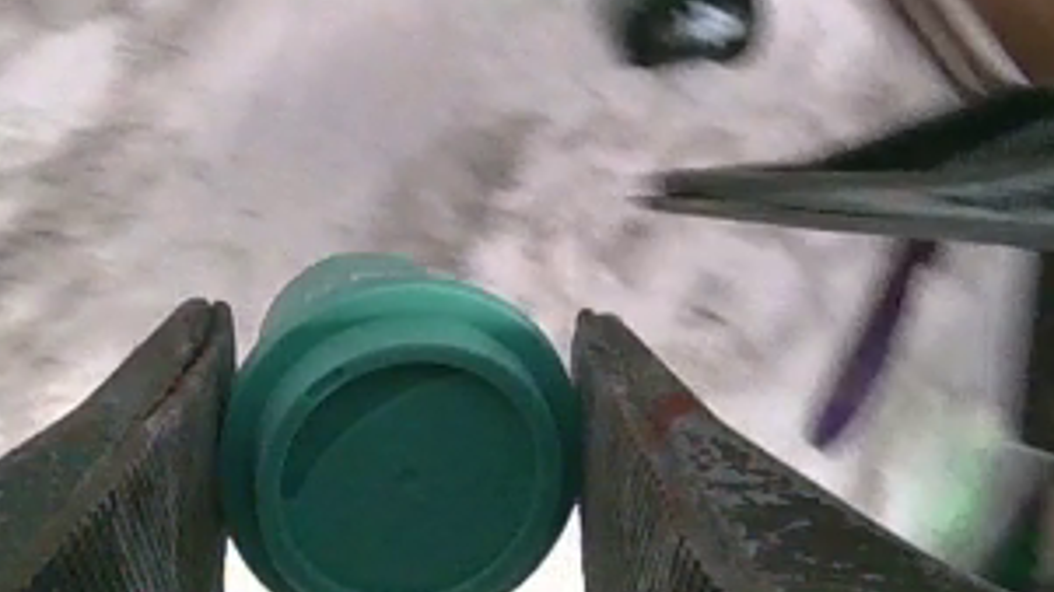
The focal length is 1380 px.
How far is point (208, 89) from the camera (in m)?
0.39
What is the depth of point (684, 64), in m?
0.48
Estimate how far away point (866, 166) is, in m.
0.20
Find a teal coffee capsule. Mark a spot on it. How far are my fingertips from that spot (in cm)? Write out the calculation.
Where the fingertips would meet: pixel (368, 338), depth ≈ 15.0 cm
Teal coffee capsule: pixel (400, 443), depth ≈ 12.9 cm
Forward = object depth - fingertip depth = 12.9 - 15.0 = -2.1 cm
Right of the fingertips ≈ 0.4 cm
Down from the fingertips ≈ 0.7 cm
Straight-line distance = √(forward² + right² + down²) = √((-2.1)² + 0.4² + 0.7²) = 2.2 cm
